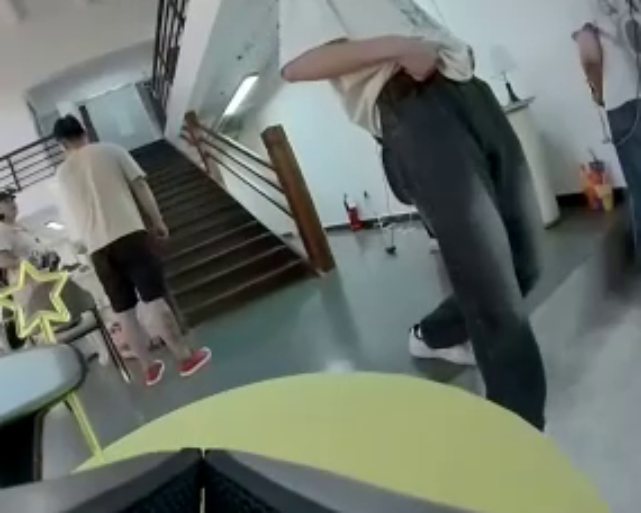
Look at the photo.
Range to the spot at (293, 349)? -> 1.65 metres
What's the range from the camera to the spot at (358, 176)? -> 3.98 metres
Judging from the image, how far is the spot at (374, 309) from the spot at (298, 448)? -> 1.52 metres
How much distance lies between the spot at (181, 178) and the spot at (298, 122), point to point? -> 1.74 metres
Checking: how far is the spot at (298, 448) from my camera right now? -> 0.35 metres
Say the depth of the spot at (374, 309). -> 1.83 metres
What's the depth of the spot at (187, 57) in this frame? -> 3.20 metres
